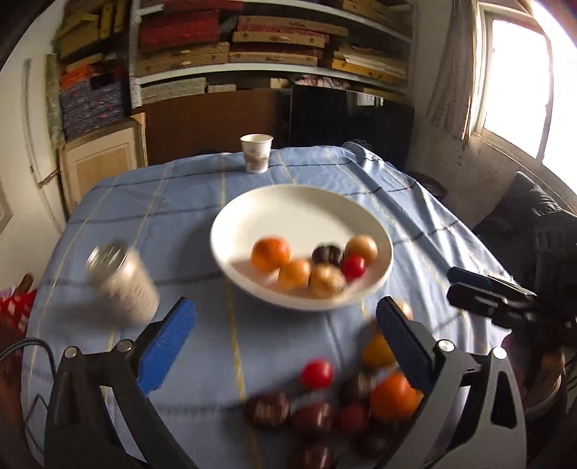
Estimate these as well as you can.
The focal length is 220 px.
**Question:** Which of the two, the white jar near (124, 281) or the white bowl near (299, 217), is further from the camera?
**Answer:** The white bowl

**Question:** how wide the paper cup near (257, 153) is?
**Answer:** 0.065 meters

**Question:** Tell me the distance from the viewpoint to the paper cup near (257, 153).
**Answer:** 0.480 meters

